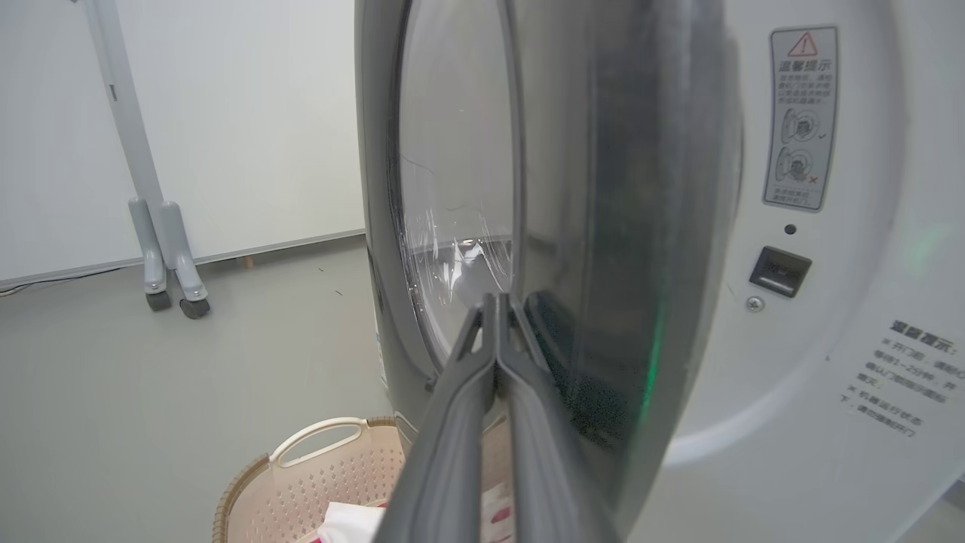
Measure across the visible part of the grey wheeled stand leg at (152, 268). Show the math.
True span ≈ 30.4 cm
Edge pixels: (139, 198), (160, 309)
Apparent span = √((160 - 139)² + (309 - 198)²) = 113 px
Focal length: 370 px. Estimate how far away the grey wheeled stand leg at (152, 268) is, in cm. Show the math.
Distance from the camera = focal length · true span / apparent span = 370 · 30.4 / 113 = 99.5 cm
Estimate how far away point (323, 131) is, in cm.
111.7
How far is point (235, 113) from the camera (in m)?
0.977
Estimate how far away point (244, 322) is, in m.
0.931
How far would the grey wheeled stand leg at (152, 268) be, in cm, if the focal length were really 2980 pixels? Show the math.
Distance from the camera = focal length · true span / apparent span = 2980 · 30.4 / 113 = 801.7 cm
